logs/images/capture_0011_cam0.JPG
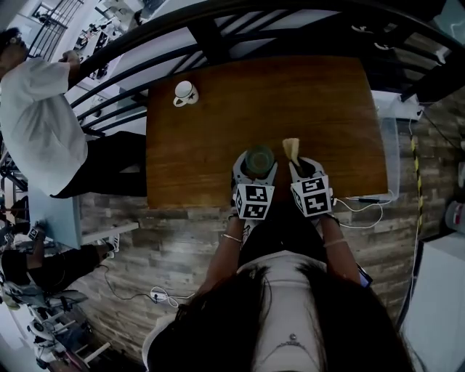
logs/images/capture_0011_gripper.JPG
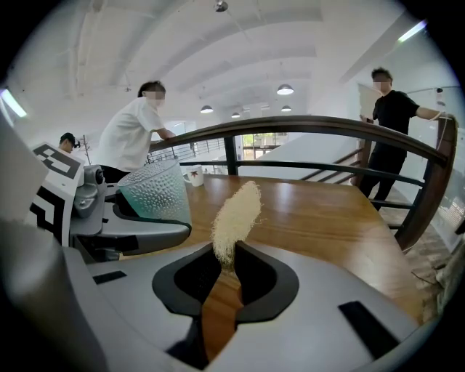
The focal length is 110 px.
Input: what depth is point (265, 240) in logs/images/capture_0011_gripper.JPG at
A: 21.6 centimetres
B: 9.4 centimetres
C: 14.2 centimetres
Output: A
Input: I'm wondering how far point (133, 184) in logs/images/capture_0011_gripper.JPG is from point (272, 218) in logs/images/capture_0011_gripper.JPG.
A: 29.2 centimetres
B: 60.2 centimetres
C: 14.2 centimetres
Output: A
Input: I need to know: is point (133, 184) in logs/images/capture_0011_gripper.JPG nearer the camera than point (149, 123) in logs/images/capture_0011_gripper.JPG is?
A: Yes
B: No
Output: A
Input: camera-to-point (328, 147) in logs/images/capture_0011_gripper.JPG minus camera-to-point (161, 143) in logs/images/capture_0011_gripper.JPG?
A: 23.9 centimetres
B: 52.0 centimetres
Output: B
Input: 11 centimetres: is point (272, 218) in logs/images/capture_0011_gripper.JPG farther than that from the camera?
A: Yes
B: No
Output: A
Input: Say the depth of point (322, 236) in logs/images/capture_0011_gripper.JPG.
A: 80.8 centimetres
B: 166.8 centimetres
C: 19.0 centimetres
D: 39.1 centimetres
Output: C
